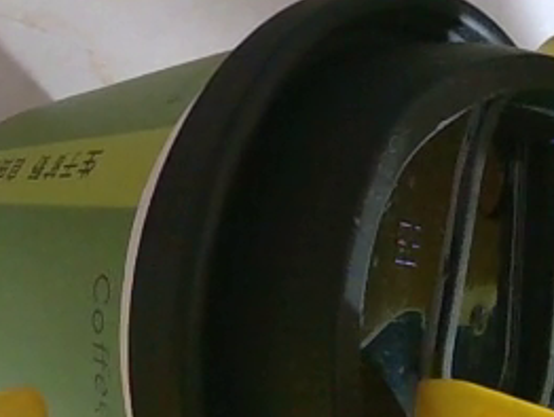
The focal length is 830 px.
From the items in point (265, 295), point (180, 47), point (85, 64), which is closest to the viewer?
point (265, 295)

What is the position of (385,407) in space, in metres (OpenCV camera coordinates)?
(0.011, 0.021, 0.092)

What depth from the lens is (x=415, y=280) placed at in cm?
9.7

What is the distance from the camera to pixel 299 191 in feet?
0.285

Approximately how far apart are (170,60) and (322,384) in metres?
0.152

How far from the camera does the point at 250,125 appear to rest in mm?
90

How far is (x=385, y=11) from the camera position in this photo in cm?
10.4

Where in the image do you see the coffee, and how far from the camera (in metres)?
(64, 250), 0.112 metres

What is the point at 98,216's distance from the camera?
0.106 meters

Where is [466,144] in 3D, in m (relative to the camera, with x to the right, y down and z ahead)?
(0.022, -0.008, 0.101)

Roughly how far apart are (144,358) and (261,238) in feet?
0.059

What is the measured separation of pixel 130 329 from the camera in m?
0.093

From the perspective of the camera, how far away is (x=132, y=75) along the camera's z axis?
8.31 inches

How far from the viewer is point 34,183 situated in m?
0.127

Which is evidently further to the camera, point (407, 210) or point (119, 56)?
point (119, 56)

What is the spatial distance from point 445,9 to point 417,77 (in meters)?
0.025

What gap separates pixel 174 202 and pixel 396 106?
2.6cm

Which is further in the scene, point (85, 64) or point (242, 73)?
point (85, 64)
